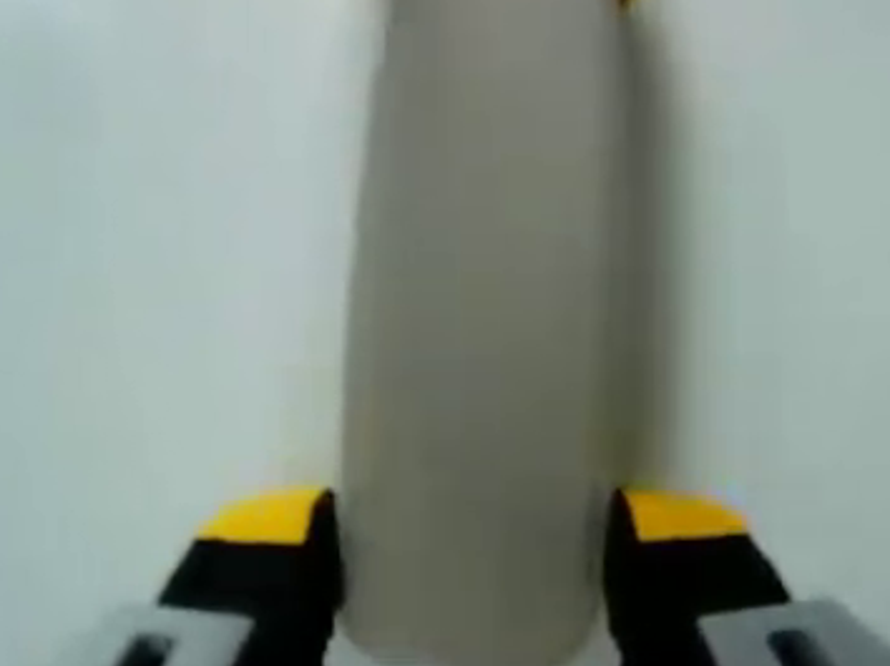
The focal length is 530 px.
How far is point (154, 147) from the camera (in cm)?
13.8
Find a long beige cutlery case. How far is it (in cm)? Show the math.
Location: (486, 245)
Endpoints: (356, 241), (624, 250)
Apparent span = sqrt((624 - 356)**2 + (250 - 241)**2) = 268 px
True span ~ 5.4 cm
Distance = focal length * true span / apparent span = 530 * 5.4 / 268 = 10.7 cm
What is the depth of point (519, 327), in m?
0.099
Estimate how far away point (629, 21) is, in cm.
14.5
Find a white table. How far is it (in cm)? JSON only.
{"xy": [84, 219], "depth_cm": 13.4}
